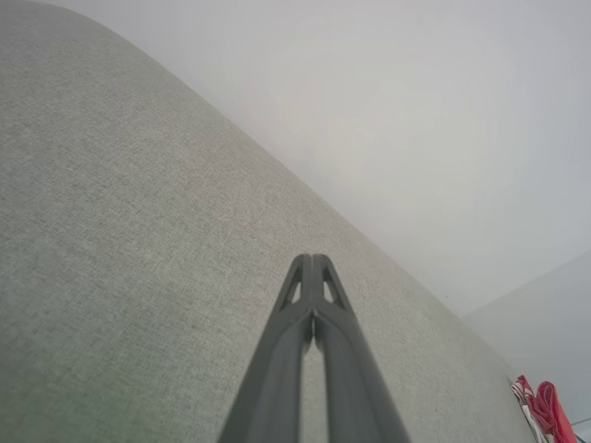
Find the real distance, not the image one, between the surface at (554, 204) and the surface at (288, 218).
25.1 in

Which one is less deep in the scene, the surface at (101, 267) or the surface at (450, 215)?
the surface at (101, 267)

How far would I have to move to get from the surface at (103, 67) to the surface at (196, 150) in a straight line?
5.2 in

